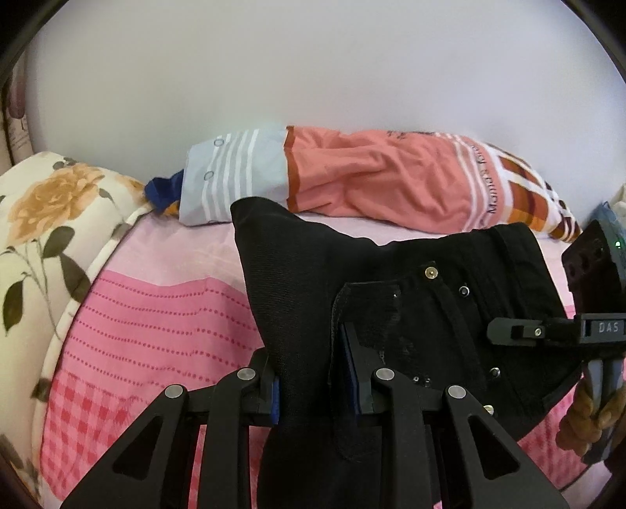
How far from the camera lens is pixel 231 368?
17.0 cm

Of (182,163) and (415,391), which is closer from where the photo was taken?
(415,391)

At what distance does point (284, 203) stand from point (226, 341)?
18.4cm

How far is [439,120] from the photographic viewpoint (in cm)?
34.4

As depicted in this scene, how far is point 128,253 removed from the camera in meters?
0.236

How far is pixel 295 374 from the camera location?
92 millimetres

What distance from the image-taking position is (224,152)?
0.288 metres

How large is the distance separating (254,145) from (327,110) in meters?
0.146

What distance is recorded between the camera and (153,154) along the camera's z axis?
35.7 centimetres

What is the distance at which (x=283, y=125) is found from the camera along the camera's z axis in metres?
0.355

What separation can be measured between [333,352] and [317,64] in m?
0.394

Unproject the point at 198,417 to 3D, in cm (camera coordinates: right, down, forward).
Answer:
(-3.9, 5.1, 6.2)

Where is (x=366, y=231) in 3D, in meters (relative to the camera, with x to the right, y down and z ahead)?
(0.070, -0.044, 0.309)

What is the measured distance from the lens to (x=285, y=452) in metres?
0.079

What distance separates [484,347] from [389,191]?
0.238m

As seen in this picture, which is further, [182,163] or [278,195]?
[182,163]

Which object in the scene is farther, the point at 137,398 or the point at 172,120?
the point at 172,120

